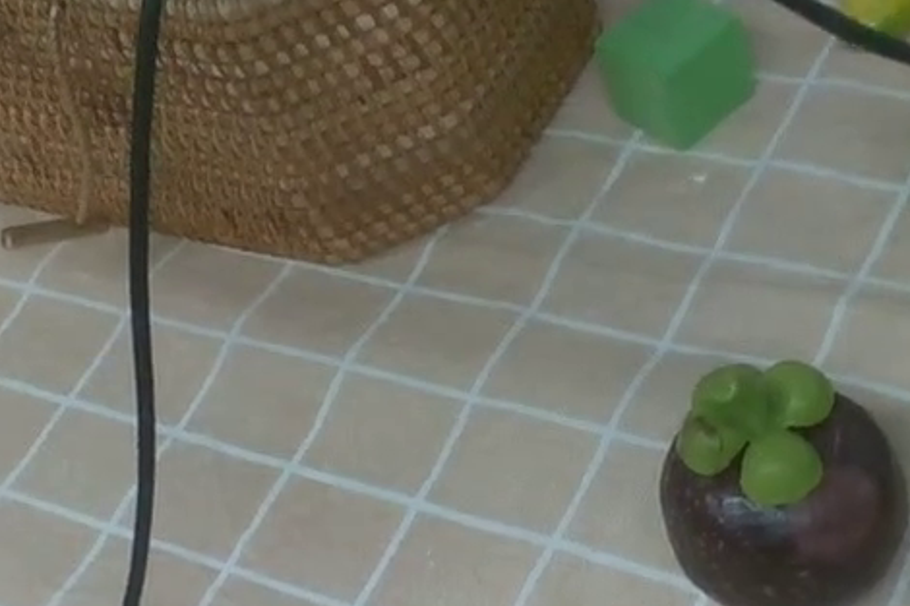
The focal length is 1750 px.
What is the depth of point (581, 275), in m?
0.571
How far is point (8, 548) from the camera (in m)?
0.572
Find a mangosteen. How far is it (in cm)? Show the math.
Position in the image: (781, 483)
Endpoints: (661, 490), (905, 490)
Span in pixels = 905 - 661 = 244 px
Real span ~ 6.1 cm
Distance = focal length * real span / span in pixels = 1750 * 6.1 / 244 = 43.8 cm
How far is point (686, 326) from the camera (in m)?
0.546
